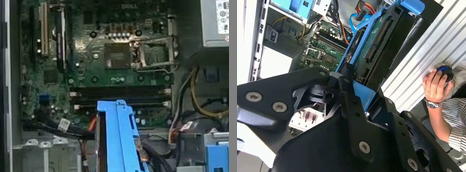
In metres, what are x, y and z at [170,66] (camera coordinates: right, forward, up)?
(0.091, 0.538, 0.031)

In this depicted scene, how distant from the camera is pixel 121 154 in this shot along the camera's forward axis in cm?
17.3

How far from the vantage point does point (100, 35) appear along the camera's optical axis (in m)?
0.543

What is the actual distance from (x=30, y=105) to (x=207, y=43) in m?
0.281

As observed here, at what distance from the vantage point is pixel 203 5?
41.1cm

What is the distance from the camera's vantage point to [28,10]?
0.541m

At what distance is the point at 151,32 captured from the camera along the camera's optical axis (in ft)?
1.790

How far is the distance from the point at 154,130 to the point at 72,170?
0.149m

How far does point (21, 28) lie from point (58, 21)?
96 mm

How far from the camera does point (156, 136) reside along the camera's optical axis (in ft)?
1.726

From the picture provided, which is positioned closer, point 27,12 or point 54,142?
point 54,142

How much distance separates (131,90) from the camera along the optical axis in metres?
0.530

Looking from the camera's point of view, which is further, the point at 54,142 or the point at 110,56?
the point at 110,56

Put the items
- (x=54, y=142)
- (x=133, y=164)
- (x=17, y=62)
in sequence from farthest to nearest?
(x=17, y=62) → (x=54, y=142) → (x=133, y=164)

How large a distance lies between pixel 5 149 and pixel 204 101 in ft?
1.084

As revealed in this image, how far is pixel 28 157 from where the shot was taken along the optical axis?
0.521 m

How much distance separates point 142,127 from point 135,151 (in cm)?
35.4

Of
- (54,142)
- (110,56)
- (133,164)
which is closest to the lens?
(133,164)

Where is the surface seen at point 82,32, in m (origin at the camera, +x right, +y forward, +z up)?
(-0.054, 0.542, 0.087)

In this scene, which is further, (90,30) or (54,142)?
(90,30)

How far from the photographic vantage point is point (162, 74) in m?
0.538

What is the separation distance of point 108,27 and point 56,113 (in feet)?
0.535

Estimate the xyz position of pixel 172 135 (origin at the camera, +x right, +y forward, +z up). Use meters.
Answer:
(0.090, 0.508, -0.077)
